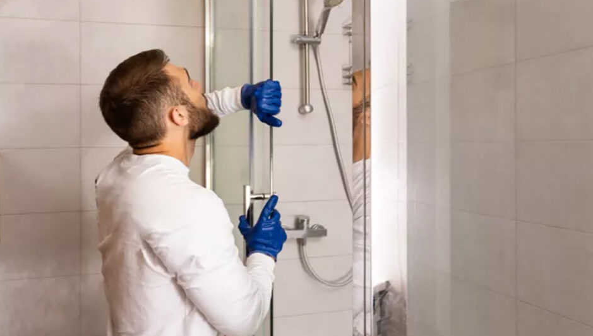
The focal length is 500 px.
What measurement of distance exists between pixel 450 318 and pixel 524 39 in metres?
0.37

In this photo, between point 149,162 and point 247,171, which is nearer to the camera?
point 149,162

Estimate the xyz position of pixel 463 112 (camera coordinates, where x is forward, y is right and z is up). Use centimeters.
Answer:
(69, 21, 7)

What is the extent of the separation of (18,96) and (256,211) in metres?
0.97

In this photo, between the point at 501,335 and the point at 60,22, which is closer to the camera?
the point at 501,335

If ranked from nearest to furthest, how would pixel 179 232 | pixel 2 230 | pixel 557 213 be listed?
1. pixel 557 213
2. pixel 179 232
3. pixel 2 230

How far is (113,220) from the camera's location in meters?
1.09

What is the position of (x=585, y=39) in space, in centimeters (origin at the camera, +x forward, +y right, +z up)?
(59, 31, 14)

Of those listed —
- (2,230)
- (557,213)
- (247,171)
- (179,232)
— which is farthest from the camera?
(2,230)

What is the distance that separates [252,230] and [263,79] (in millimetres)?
379

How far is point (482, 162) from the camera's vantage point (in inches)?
26.6

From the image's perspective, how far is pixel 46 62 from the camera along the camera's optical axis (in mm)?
1620

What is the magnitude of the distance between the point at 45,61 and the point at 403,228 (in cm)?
143

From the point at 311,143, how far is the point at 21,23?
42.9 inches

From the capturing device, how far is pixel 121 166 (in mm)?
1154

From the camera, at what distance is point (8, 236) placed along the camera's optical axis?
1.60m

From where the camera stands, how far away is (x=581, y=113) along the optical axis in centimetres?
60

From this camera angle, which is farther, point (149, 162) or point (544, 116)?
point (149, 162)

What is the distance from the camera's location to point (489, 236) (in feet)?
2.22

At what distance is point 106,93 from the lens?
3.80 ft

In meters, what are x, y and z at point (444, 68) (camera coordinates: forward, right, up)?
(0.70, 0.19, 0.13)

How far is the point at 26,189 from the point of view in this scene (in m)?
1.62

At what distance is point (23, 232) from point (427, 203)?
4.77ft
